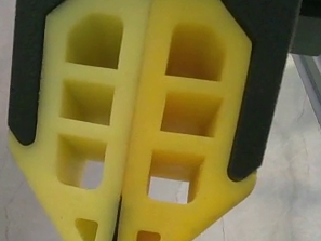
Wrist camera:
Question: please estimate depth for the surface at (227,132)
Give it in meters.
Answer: 0.084m.

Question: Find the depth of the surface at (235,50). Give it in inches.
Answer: 3.3in.

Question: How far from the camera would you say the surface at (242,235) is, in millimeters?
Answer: 289mm.

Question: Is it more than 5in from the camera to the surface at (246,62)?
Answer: No.

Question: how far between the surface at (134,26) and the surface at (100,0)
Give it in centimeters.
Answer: 0.8cm.

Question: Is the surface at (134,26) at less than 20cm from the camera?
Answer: Yes.

